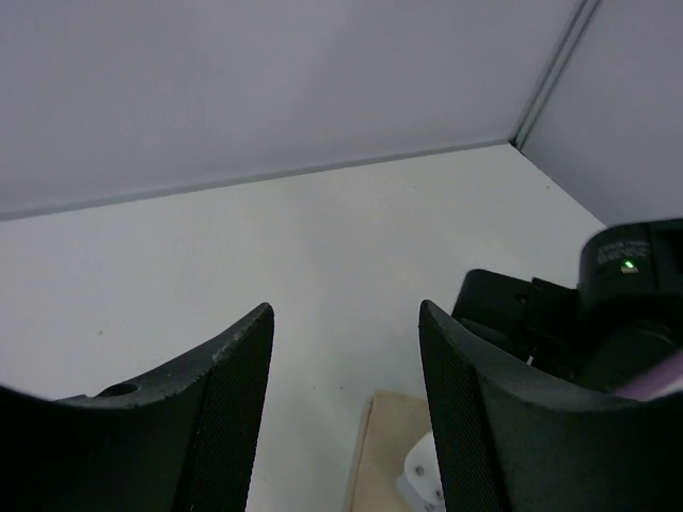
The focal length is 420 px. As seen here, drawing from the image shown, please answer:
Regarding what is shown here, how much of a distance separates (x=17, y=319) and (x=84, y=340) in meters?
0.07

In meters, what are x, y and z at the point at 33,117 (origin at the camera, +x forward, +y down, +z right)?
(0.460, -0.160, -0.341)

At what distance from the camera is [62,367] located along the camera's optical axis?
0.40 meters

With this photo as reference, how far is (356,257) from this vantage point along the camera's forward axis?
1.857ft

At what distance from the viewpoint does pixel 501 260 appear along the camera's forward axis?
0.61m

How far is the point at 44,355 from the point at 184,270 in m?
0.16

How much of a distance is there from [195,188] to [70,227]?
16.5cm

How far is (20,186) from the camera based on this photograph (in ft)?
1.65

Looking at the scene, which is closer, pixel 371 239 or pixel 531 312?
pixel 531 312

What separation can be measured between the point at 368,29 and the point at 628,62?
0.44 m

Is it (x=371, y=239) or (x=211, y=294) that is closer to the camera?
(x=211, y=294)

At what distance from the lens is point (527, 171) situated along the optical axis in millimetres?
794

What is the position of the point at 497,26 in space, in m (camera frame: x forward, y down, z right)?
(0.658, -0.376, 0.247)

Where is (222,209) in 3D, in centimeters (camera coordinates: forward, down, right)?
(58.9, -7.3, -16.9)

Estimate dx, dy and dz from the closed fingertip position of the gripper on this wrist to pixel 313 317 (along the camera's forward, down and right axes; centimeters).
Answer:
(34.0, 4.6, -3.3)

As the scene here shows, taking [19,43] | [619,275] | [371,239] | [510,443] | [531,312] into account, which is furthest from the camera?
[371,239]

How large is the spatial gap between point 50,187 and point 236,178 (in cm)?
23.4

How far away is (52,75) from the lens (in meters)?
0.44

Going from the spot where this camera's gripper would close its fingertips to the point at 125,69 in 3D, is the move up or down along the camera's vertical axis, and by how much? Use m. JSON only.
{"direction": "up", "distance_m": 0.235}

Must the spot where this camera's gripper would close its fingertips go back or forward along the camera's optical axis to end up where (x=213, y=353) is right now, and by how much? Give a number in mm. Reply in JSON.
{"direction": "back", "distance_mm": 49}

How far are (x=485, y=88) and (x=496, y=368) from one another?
0.76 m

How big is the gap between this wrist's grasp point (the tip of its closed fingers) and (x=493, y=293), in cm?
17.1

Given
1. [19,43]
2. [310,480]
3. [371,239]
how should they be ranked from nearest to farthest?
[310,480] < [19,43] < [371,239]

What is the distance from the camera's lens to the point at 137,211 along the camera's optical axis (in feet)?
1.84

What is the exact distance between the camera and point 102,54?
44.8cm

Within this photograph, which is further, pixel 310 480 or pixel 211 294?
pixel 211 294

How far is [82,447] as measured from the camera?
5.0cm
